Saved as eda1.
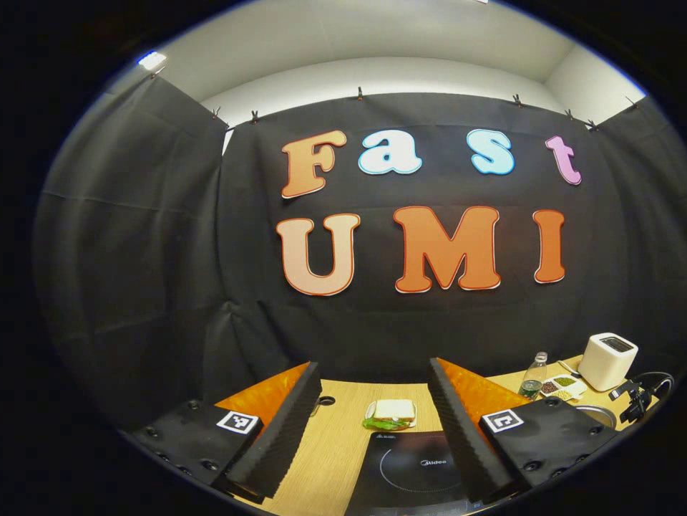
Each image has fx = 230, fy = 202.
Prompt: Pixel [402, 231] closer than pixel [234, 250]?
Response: Yes

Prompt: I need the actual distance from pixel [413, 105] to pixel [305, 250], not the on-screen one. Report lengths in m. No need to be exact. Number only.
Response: 0.85

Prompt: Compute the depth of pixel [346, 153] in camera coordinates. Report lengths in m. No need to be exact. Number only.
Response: 0.83

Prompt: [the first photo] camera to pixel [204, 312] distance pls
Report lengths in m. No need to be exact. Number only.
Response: 0.74

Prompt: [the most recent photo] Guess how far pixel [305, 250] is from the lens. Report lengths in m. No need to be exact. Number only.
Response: 0.85

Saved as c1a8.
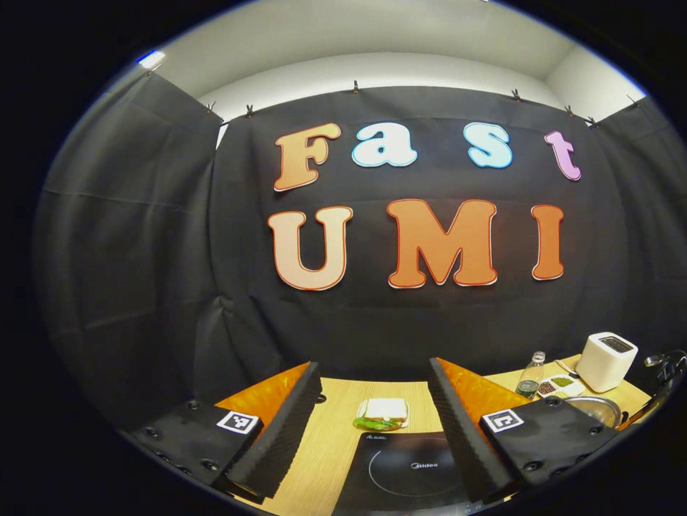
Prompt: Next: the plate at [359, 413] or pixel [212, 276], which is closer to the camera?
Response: plate at [359, 413]

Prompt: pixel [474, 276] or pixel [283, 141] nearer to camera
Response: pixel [474, 276]

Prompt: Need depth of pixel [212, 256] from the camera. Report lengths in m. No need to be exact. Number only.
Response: 0.88

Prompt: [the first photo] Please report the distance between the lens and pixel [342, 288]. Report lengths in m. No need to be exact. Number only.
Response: 0.81

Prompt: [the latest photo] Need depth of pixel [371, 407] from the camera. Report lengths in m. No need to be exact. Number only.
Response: 0.49

